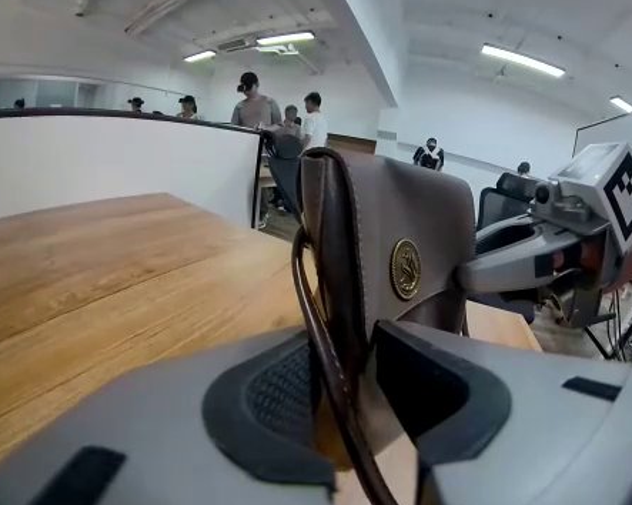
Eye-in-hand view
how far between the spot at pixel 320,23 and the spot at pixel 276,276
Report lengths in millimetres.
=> 4388 millimetres
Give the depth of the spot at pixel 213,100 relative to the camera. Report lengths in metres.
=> 5.269 metres
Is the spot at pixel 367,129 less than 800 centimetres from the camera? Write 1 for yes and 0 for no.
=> 1
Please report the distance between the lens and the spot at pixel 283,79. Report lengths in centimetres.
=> 414.4 centimetres
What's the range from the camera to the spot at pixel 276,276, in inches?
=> 13.9 inches
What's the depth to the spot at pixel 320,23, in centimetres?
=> 243.2 centimetres
